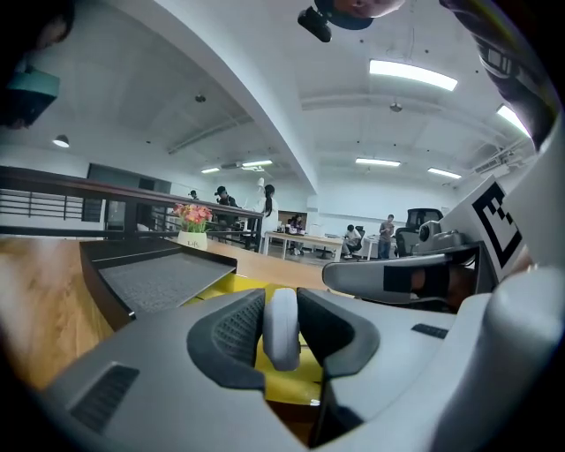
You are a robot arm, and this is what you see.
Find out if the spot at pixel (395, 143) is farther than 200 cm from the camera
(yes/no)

Yes.

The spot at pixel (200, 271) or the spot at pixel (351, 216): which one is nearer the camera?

The spot at pixel (200, 271).

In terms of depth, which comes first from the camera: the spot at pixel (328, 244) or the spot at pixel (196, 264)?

The spot at pixel (196, 264).

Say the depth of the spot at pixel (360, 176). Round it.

459 cm.

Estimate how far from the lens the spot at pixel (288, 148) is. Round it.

214 cm.

